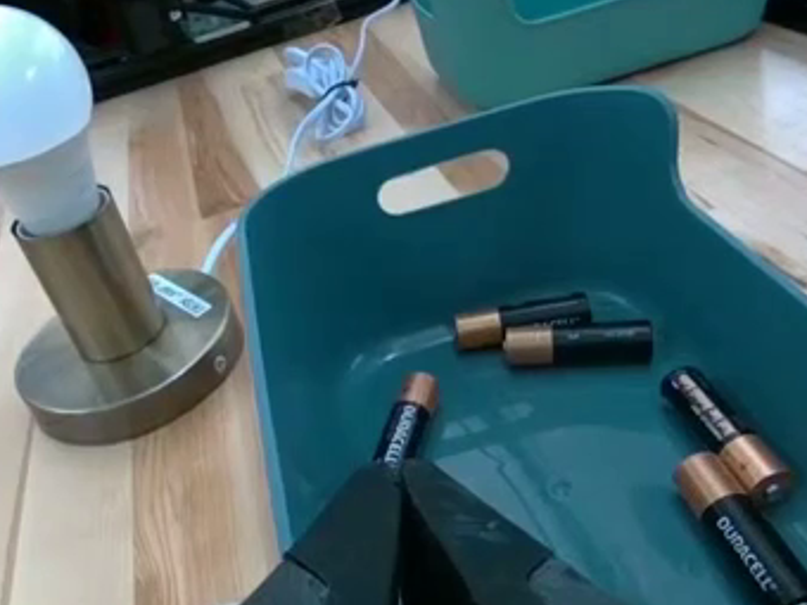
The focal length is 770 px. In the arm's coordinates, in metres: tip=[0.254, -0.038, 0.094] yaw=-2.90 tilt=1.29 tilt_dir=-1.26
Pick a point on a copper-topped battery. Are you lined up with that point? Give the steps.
Copper-topped battery: pixel (483, 326)
Going straight down, the gripper lands: below the picture
Error right in the picture ≈ 0.030 m
Error up in the picture ≈ 0.158 m
Picture right, in the arm's axes = (cos(yaw), sin(yaw)) = (cos(-2.90), sin(-2.90)) = (-0.971, -0.239)
Picture up, in the arm's axes = (-sin(yaw), cos(yaw)) = (0.239, -0.971)
Move = error right × picture right + error up × picture up = 0.030 × (-0.971, -0.239) + 0.158 × (0.239, -0.971) = (0.009, -0.161) m
New position = tip + move = (0.254, -0.038) + (0.009, -0.161) = (0.263, -0.199) m
Length of the move = √(0.009² + (-0.161)²) = 0.161 m
Lined up (within 0.02 m)? 0.161 ≥ 0.02, so no
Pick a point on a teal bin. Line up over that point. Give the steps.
Teal bin: pixel (535, 39)
Going straight down, the gripper lands: below the picture
Error right in the picture ≈ 0.096 m
Error up in the picture ≈ 0.350 m
Picture right, in the arm's axes = (cos(yaw), sin(yaw)) = (cos(-2.90), sin(-2.90)) = (-0.971, -0.239)
Picture up, in the arm's axes = (-sin(yaw), cos(yaw)) = (0.239, -0.971)
Move = error right × picture right + error up × picture up = 0.096 × (-0.971, -0.239) + 0.350 × (0.239, -0.971) = (-0.010, -0.363) m
New position = tip + move = (0.254, -0.038) + (-0.010, -0.363) = (0.244, -0.401) m
Length of the move = √((-0.010)² + (-0.363)²) = 0.363 m
Lined up already (within 0.02 m)? 0.363 ≥ 0.02, so no
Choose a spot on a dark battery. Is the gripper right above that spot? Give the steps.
Dark battery: pixel (746, 539)
Going straight down, the gripper lands: below the picture
Error right in the picture ≈ 0.078 m
Error up in the picture ≈ 0.052 m
Picture right, in the arm's axes = (cos(yaw), sin(yaw)) = (cos(-2.90), sin(-2.90)) = (-0.971, -0.239)
Picture up, in the arm's axes = (-sin(yaw), cos(yaw)) = (0.239, -0.971)
Move = error right × picture right + error up × picture up = 0.078 × (-0.971, -0.239) + 0.052 × (0.239, -0.971) = (-0.063, -0.069) m
New position = tip + move = (0.254, -0.038) + (-0.063, -0.069) = (0.191, -0.107) m
Length of the move = √((-0.063)² + (-0.069)²) = 0.093 m
Lined up (within 0.02 m)? 0.093 ≥ 0.02, so no
